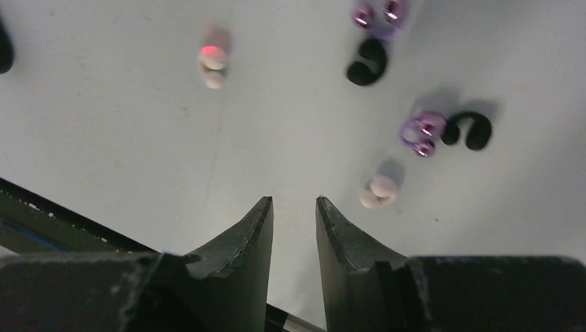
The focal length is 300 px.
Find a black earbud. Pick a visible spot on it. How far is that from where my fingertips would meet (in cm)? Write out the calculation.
Where the fingertips would meet: at (294, 201), depth ≈ 14.9 cm
Black earbud: at (363, 76), depth ≈ 17.6 cm
Ahead = object depth - fingertip depth = 17.6 - 14.9 = 2.7 cm
Right of the fingertips ≈ 4.1 cm
Down from the fingertips ≈ -7.1 cm
Distance = sqrt(ahead^2 + right^2 + down^2) = sqrt(2.7^2 + 4.1^2 + (-7.1)^2) = 8.6 cm
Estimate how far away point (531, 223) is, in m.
0.20
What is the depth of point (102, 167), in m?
0.29
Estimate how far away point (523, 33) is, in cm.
15.2
